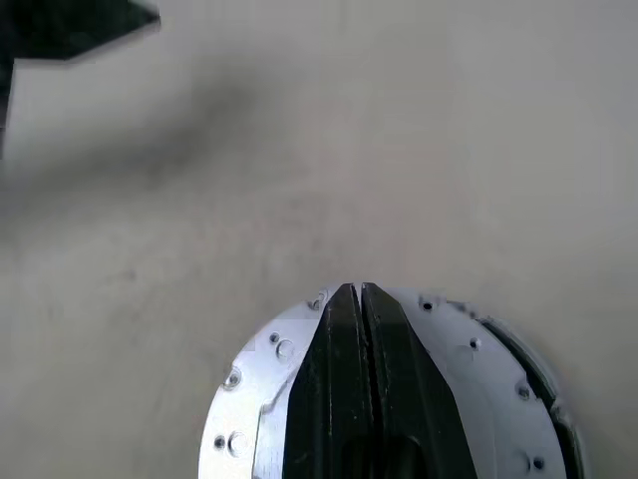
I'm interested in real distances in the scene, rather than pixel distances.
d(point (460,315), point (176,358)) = 96 millimetres
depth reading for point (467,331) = 99 millimetres
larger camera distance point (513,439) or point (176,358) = point (176,358)
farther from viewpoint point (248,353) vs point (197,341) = point (197,341)
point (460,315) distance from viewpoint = 102 millimetres
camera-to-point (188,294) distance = 153 millimetres
